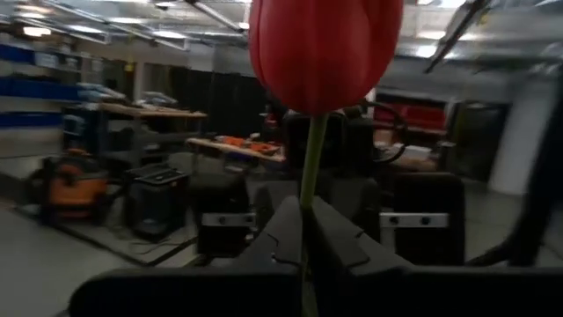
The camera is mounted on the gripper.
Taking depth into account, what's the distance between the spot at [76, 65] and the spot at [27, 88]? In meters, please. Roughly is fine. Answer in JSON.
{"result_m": 0.8}

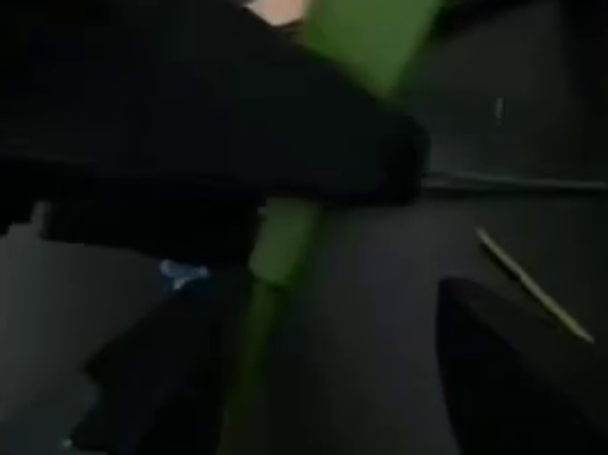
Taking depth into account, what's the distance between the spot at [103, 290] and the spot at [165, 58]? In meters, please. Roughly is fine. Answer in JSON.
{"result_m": 0.4}

